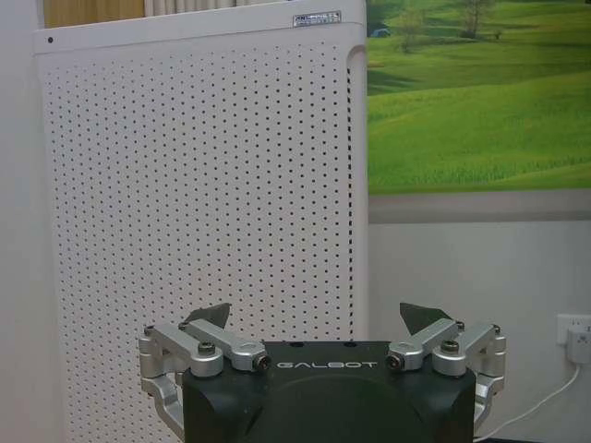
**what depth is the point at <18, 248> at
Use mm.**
696 mm

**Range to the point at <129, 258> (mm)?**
604 mm

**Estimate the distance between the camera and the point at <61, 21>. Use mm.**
687 mm

